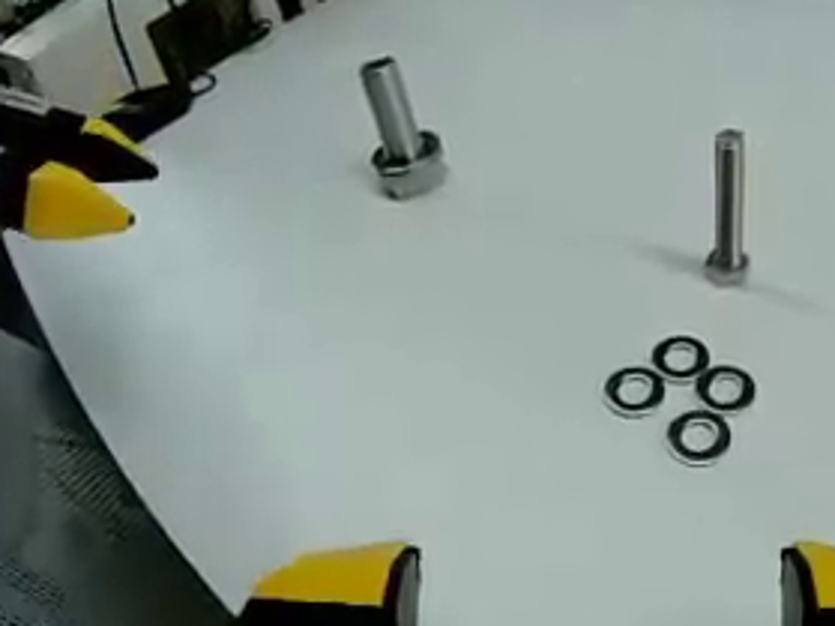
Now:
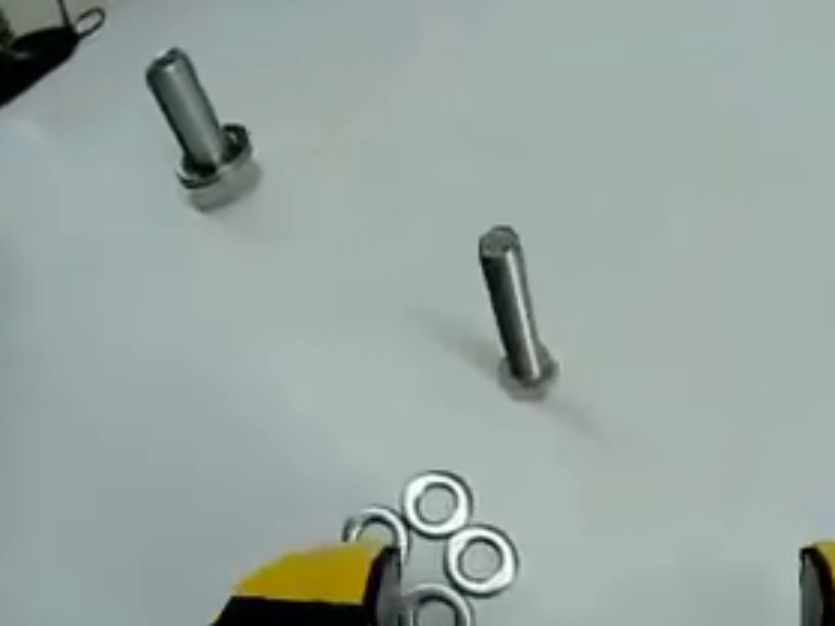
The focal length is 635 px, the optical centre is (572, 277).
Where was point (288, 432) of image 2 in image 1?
[532, 333]
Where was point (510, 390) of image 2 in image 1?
[713, 280]
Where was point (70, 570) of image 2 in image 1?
[301, 483]
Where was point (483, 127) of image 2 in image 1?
[632, 127]
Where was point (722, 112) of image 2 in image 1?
[811, 106]
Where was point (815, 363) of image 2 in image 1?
out of view
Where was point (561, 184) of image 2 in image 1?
[707, 157]
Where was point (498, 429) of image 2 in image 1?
[709, 307]
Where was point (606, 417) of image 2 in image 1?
[786, 291]
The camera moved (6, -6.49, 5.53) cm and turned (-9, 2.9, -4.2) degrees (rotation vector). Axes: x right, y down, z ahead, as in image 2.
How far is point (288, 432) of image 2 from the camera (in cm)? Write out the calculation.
In image 1: (532, 333)
Lens distortion: too large to triangulate
Depth ≈ 17.6 cm
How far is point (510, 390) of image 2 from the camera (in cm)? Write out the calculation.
In image 1: (713, 280)
Lens distortion: small
Without the rotation = (713, 280) rotated by (9, -2.9, 4.2) degrees = (684, 189)
Shift in y = 189 - 390 = -201 px
Pixels from centre = 189 - 277 = -88 px
Depth = (focal length × move down - pixels from centre × move ahead) / shift = (635 × (-6.49) - (-88) × 5.53) / (-201) = (-4121.15 - (-486.64)) / (-201) = -3634.51 / (-201) = 18.1 cm
